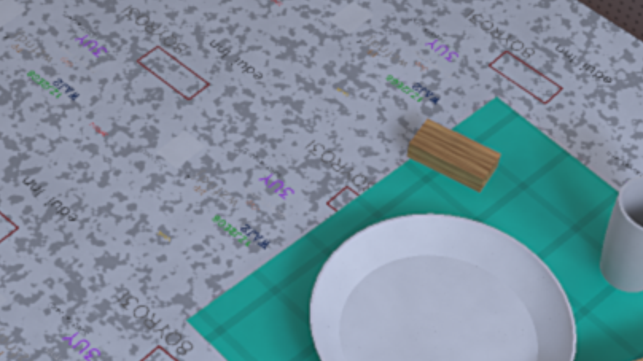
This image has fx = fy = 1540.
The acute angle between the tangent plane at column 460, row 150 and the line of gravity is 90 degrees.
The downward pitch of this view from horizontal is 51 degrees.
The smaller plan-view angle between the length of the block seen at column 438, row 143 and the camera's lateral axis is 30 degrees.
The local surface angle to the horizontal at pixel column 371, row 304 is 0 degrees.
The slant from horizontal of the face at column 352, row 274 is 35 degrees.
